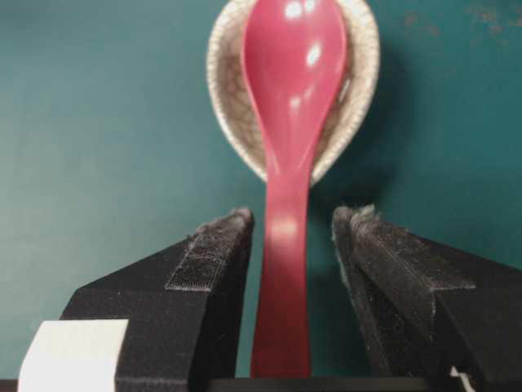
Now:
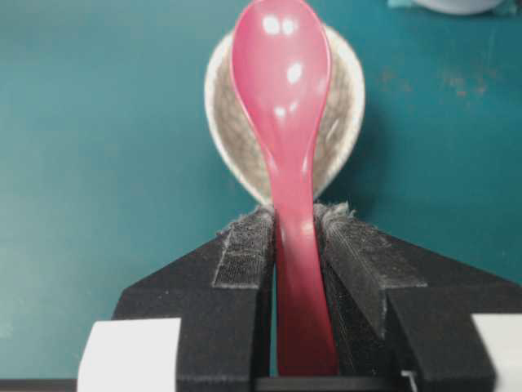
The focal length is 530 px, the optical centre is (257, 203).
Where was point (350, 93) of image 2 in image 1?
[363, 52]
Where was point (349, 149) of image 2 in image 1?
[361, 117]
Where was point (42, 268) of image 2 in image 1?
[66, 258]
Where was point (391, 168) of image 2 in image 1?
[414, 126]
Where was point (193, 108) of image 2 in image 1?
[202, 77]
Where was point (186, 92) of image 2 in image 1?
[194, 60]
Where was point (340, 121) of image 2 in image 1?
[353, 83]
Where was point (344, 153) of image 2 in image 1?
[356, 122]
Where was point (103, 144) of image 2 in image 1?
[115, 126]
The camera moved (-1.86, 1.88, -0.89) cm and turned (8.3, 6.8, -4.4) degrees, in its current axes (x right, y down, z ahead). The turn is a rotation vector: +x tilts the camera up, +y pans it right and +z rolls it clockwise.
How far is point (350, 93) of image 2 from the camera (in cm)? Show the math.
In image 1: (363, 52)
Lens distortion: small
Corrected for the turn = (363, 52) rotated by (-8.3, -6.8, 4.4) degrees = (305, 140)
Disparity in y = 140 - 93 = 47 px
Pixels from centre = 140 - 203 = -63 px
Depth = (focal length × move down - pixels from centre × move ahead) / disparity = (530 × 1.88 - (-63) × (-0.89)) / 47 = (996.4 - 56.07) / 47 = 940.33 / 47 = 20.0 cm
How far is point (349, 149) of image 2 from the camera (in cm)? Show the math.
In image 1: (361, 117)
Lens distortion: small
Corrected for the turn = (361, 117) rotated by (-8.3, -6.8, 4.4) degrees = (299, 201)
Disparity in y = 201 - 149 = 52 px
Pixels from centre = 201 - 203 = -2 px
Depth = (focal length × move down - pixels from centre × move ahead) / disparity = (530 × 1.88 - (-2) × (-0.89)) / 52 = (996.4 - 1.78) / 52 = 994.62 / 52 = 19.1 cm
